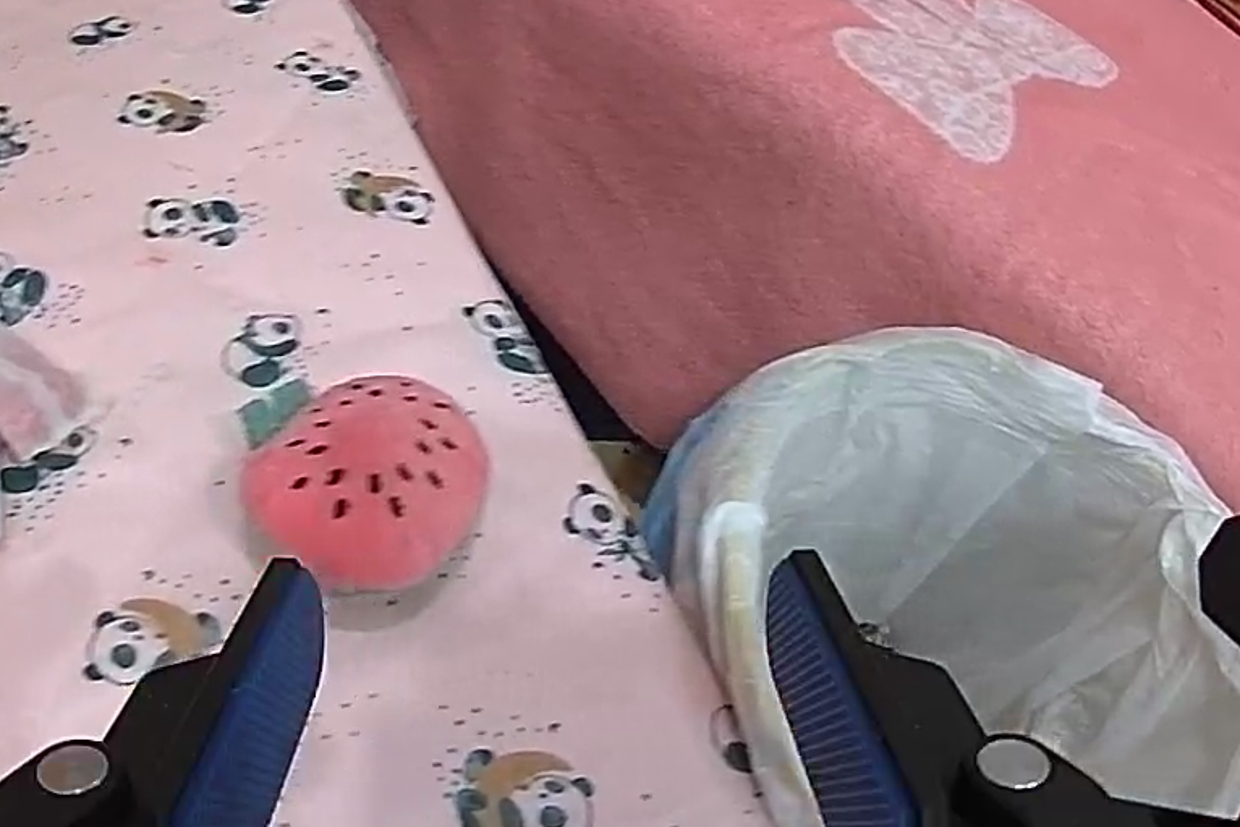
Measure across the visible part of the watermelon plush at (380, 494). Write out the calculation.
Actual span ≈ 5.5 cm
Opposite edges: (306, 408), (443, 567)
Span in pixels = √((443 - 306)² + (567 - 408)²) = 210 px
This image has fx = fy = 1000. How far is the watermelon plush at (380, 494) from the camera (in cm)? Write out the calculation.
Distance from the camera = focal length × actual span / span in pixels = 1000 × 5.5 / 210 = 26.2 cm
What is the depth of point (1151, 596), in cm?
35.4
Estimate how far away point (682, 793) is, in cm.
24.1
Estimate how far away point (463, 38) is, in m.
0.599
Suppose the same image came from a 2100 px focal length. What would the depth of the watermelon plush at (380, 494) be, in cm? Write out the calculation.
Distance from the camera = focal length × actual span / span in pixels = 2100 × 5.5 / 210 = 55.0 cm
